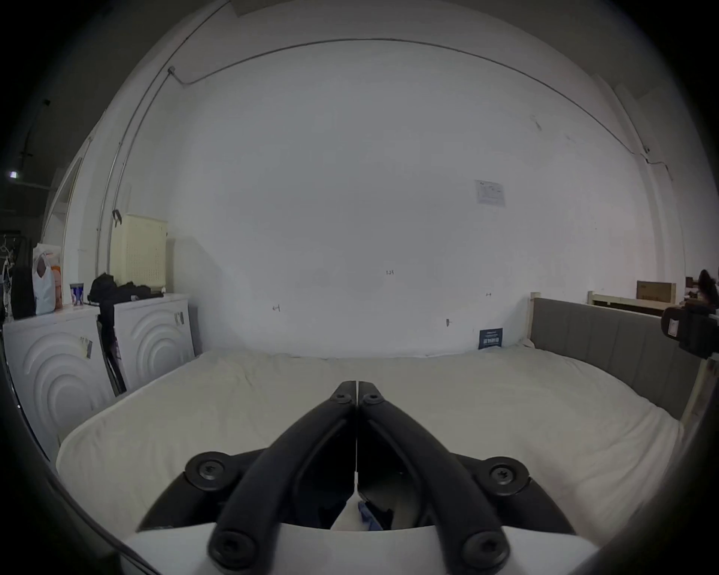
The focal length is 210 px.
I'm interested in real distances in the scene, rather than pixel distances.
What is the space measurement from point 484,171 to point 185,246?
2.10m

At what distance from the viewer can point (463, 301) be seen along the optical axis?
1.15 meters

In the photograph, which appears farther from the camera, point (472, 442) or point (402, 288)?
point (402, 288)

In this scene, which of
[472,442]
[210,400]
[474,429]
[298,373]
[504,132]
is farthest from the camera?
[504,132]

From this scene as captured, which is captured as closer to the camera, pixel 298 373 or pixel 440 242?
pixel 298 373

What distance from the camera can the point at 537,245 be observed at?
1118mm

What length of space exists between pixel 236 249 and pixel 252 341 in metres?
0.58

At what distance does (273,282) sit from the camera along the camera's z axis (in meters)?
1.16

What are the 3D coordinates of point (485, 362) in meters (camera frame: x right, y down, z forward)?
(0.636, 0.375, 0.915)

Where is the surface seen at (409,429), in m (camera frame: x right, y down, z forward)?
(0.018, 0.051, 0.065)

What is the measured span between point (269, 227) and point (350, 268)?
540 mm

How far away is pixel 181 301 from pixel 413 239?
142.2 cm

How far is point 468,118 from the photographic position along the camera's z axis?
1.07m

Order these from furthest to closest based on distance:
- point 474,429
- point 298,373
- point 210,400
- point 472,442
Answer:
point 298,373 > point 210,400 > point 474,429 > point 472,442

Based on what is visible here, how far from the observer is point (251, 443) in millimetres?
416

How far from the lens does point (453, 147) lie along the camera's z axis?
1.09m

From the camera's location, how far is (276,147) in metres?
1.11

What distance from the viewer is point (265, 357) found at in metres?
1.03

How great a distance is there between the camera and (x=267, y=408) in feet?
1.95

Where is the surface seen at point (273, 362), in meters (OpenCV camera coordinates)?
(-0.434, 0.372, 0.978)

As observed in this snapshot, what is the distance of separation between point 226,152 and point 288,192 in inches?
25.76

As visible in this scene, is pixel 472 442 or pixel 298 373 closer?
pixel 472 442

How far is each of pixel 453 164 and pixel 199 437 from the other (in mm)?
1727
